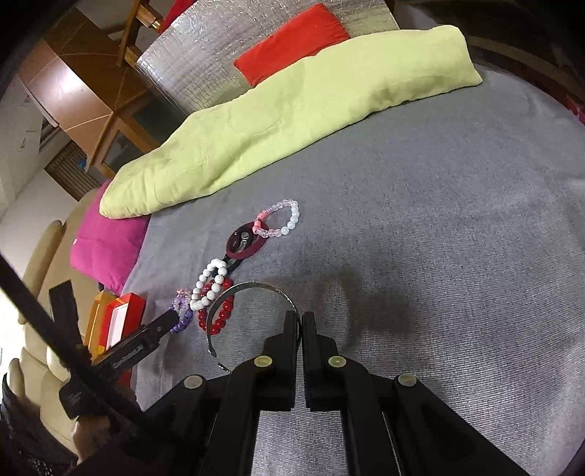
The point at (369, 123) sits 0.25 m from the camera.
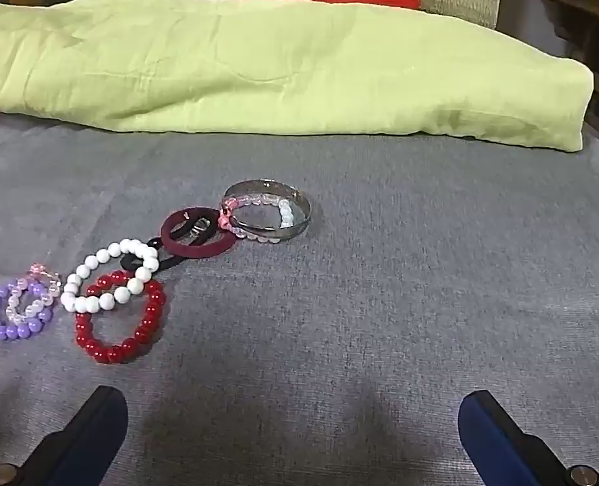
The point at (391, 23) sits 0.40 m from the camera.
